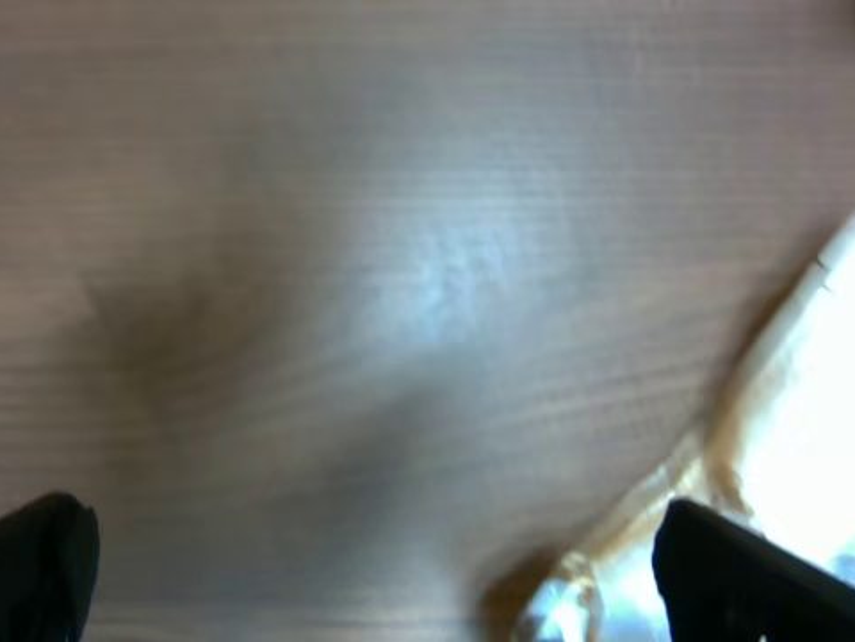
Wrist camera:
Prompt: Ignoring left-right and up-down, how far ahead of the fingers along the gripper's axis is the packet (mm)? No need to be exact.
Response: Something like 103 mm.

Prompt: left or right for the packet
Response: Right, no doubt.

